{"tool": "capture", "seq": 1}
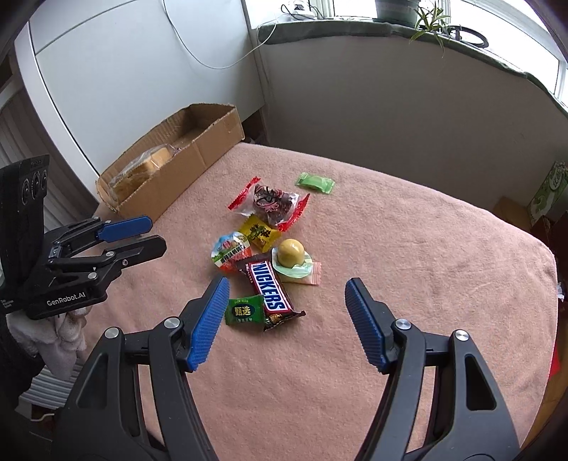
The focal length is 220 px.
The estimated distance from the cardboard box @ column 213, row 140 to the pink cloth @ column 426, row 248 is 0.33 m.
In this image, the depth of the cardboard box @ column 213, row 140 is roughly 0.31 m.
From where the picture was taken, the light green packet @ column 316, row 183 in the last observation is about 0.27 m away.
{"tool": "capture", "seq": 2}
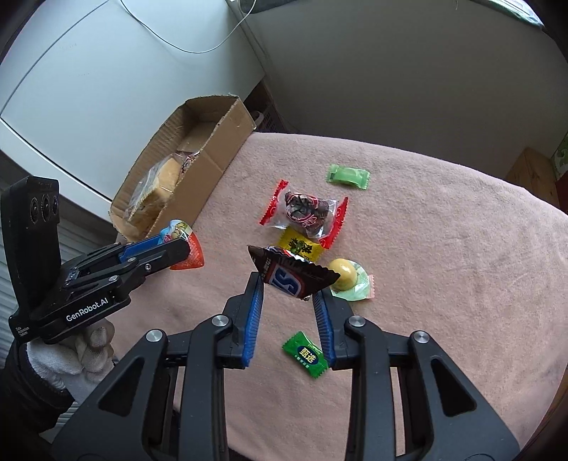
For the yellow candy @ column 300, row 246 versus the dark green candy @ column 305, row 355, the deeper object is the yellow candy.
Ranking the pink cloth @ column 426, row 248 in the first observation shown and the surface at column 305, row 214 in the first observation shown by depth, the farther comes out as the surface at column 305, row 214 in the first observation shown.
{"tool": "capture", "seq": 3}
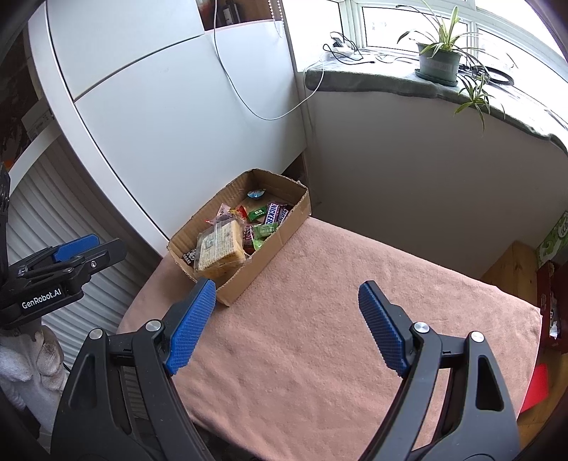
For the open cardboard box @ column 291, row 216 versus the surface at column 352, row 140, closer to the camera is the open cardboard box @ column 291, row 216.
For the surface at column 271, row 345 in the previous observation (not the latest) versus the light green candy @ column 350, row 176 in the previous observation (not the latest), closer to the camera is the surface at column 271, row 345 in the previous observation (not the latest).
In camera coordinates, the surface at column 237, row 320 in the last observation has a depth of 0.33 m.
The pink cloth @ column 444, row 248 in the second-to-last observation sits 0.18 m from the camera.
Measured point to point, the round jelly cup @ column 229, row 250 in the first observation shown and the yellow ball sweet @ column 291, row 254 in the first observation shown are 0.06 m apart.
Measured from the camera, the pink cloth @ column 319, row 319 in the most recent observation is 0.31 m away.
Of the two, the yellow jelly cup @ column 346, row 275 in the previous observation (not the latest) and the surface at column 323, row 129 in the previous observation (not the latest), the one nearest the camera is the yellow jelly cup @ column 346, row 275 in the previous observation (not the latest).
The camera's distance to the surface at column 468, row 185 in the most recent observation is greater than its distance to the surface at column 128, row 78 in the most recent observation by 0.29 m.
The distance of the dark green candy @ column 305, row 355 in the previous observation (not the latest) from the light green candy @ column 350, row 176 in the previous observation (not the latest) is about 0.19 m.
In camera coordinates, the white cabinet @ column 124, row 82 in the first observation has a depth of 0.30 m.
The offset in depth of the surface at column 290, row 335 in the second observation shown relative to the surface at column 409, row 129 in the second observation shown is -0.43 m.
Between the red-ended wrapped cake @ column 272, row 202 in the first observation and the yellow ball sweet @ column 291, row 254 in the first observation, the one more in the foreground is the yellow ball sweet.
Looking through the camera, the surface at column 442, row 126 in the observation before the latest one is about 0.53 m away.
